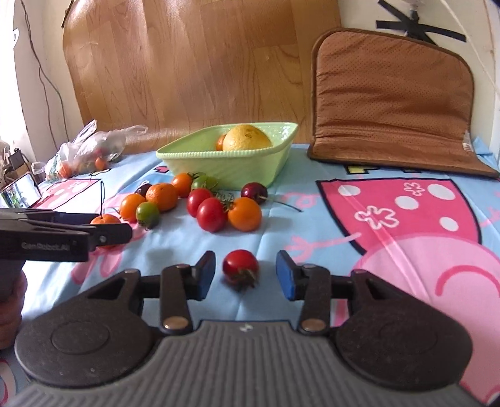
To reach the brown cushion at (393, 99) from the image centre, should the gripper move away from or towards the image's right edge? Towards
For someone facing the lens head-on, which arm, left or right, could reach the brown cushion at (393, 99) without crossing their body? Left
